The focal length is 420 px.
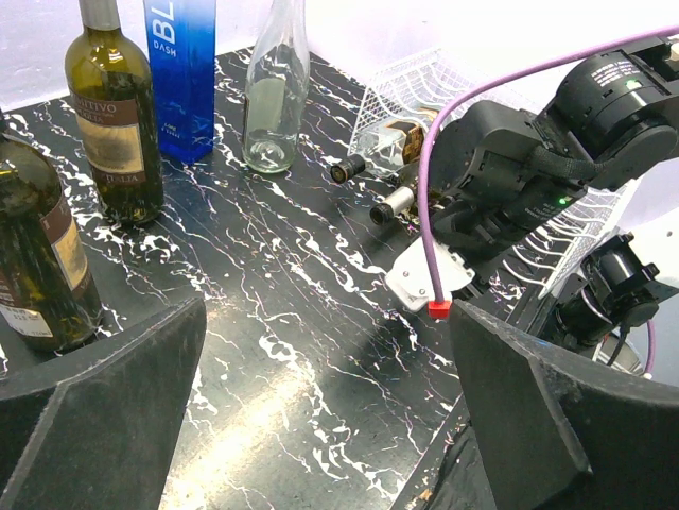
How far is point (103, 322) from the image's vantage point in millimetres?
420

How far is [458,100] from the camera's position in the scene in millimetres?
330

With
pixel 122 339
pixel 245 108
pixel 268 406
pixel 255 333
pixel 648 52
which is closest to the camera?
pixel 122 339

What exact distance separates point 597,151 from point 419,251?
0.146 metres

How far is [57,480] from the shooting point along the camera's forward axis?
71 millimetres

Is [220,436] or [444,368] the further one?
[444,368]

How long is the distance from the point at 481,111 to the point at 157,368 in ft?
0.867

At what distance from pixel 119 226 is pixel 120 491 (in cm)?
46.9

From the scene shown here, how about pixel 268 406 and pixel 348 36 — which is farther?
pixel 348 36

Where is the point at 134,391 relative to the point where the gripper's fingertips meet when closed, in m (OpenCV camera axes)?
(-0.044, 0.013, -0.054)

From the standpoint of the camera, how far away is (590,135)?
281 mm

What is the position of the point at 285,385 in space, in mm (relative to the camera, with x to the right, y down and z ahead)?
(-47, 129, 423)

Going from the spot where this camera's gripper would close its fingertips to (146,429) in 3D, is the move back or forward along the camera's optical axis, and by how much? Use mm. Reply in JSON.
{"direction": "back", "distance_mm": 47}

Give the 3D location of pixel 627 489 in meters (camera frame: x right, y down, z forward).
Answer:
(0.046, 0.036, 0.064)

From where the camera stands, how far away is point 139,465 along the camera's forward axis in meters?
0.099

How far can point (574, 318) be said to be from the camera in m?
0.532

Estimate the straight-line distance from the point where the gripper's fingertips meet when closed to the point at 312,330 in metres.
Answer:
0.327

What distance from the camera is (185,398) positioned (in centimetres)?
13.0

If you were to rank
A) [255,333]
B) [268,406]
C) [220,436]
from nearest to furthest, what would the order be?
[220,436] → [268,406] → [255,333]

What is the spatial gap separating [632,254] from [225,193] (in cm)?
50.1

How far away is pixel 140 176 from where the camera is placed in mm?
451

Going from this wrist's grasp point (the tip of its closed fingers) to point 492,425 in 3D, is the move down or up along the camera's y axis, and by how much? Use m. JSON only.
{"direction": "down", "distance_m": 0.026}

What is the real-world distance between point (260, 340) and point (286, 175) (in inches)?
10.97

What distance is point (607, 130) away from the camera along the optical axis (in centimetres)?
26.9

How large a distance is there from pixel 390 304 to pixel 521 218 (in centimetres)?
21.7

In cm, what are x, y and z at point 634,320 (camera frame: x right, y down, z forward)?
(35.2, 7.2, 47.6)

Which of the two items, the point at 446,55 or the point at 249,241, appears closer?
the point at 249,241
